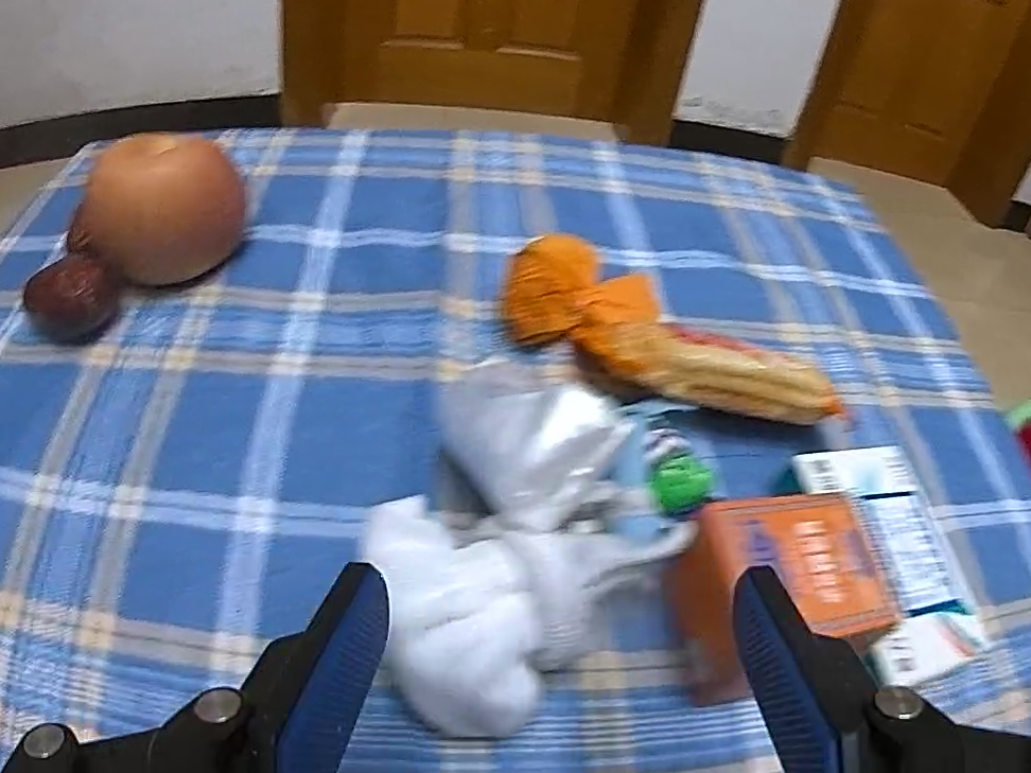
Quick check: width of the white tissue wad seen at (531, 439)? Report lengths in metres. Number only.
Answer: 0.034
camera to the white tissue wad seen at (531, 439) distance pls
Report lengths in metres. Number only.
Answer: 0.154
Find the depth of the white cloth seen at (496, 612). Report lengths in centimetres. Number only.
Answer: 14.4
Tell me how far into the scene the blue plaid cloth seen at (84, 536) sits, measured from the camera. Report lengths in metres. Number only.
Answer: 0.166
